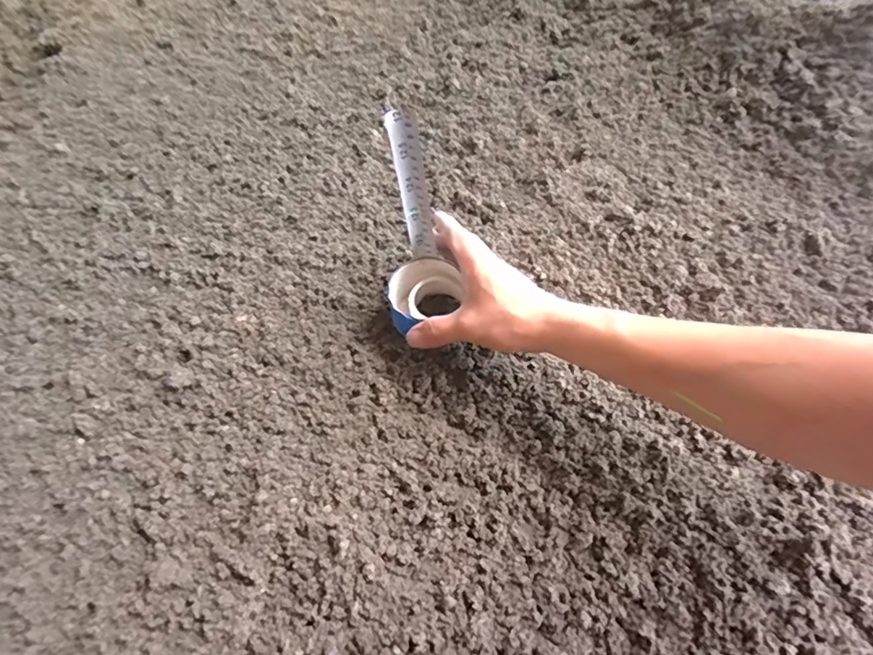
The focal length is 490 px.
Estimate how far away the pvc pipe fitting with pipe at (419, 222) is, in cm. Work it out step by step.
Opposite edges: (400, 109), (404, 335)
Real size ≈ 19.3 cm
Size in the image = √((404 − 400)² + (335 − 109)²) = 226 px
Depth = focal length × real size ÷ size in the image = 490 × 19.3 ÷ 226 = 41.8 cm
